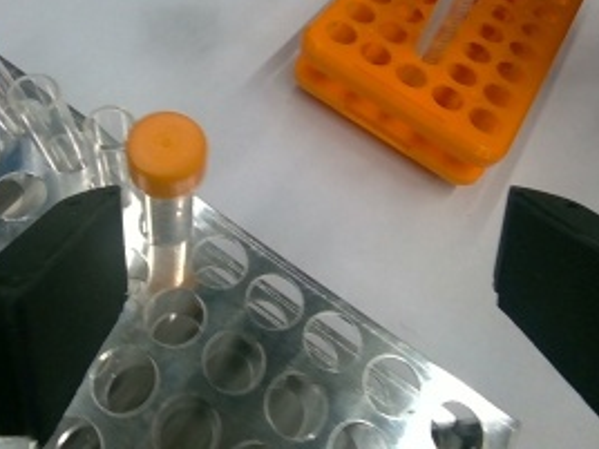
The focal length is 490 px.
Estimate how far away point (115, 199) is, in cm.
9.2
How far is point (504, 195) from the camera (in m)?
0.291
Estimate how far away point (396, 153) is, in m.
0.295
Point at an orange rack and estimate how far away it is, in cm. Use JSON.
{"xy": [443, 108], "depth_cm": 26.8}
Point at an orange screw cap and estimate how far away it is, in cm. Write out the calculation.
Location: (168, 148)
Endpoints: (166, 112), (166, 197)
Span in the image = 197 - 112 = 85 px
True span ≈ 2.2 cm
Distance = focal length · true span / span in the image = 490 · 2.2 / 85 = 12.7 cm
